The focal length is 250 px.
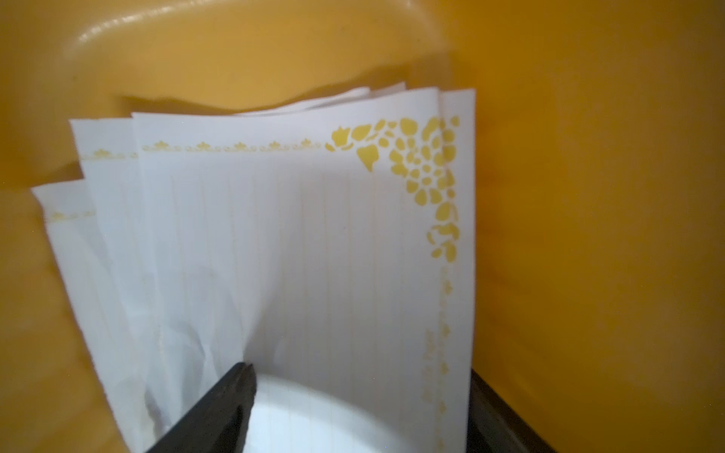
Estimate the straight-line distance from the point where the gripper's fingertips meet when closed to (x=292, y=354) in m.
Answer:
0.024

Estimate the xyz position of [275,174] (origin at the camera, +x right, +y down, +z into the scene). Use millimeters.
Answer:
(-25, -17, 83)

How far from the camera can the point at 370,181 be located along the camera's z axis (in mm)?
82

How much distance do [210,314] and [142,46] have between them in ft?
0.271

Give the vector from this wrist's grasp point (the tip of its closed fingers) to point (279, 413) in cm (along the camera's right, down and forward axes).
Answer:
(-2.8, 1.4, 0.1)

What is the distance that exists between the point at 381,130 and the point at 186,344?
9.8 cm

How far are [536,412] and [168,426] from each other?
0.432ft

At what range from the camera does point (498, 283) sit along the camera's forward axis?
8.2cm

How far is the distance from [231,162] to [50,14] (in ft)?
0.180

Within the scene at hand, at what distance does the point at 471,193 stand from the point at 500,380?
0.062 meters

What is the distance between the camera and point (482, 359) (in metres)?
0.094

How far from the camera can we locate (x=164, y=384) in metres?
0.095

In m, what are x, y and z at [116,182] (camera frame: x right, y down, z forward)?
(-0.077, -0.015, 0.083)

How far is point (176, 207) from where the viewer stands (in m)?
0.085

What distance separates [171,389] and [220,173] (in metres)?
0.079

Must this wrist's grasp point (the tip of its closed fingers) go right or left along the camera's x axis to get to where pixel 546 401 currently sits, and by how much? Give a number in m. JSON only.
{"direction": "right", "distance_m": 0.057}

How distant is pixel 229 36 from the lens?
78 millimetres

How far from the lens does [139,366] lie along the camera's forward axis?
0.306ft

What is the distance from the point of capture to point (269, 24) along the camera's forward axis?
7.7cm

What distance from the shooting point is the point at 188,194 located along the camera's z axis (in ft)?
0.277

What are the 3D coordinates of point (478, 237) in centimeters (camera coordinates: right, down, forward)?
(4.3, 0.2, 8.5)
